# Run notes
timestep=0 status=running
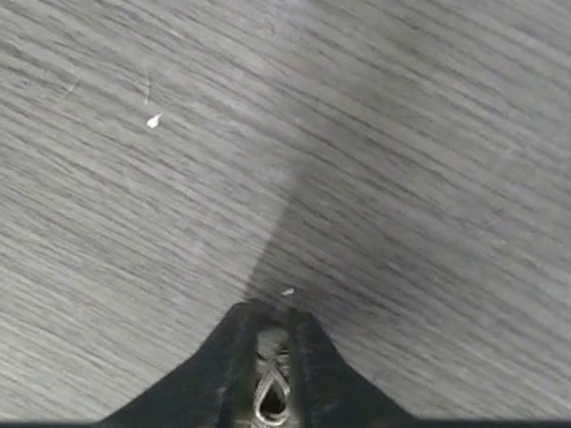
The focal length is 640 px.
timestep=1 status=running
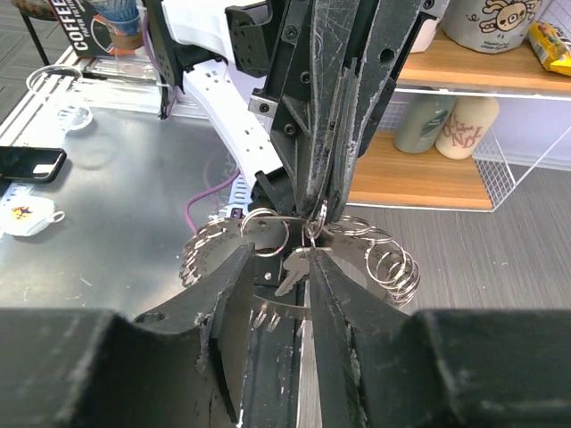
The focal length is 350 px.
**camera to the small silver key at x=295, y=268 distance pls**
Approx. 17.5 cm

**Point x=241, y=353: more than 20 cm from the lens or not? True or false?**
False

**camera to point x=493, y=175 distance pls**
Approx. 66.3 cm

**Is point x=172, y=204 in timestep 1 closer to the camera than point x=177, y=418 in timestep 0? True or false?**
False

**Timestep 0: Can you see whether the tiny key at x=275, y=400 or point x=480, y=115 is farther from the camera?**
The tiny key at x=275, y=400

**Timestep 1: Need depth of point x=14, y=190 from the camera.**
Approx. 57.6 cm

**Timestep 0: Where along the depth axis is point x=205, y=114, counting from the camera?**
Approx. 14.1 cm

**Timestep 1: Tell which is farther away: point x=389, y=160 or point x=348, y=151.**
Point x=389, y=160

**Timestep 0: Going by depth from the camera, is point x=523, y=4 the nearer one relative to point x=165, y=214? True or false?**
True

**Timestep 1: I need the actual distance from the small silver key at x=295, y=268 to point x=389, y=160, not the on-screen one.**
Approx. 55.4 cm

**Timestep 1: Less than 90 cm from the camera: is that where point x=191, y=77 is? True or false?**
True

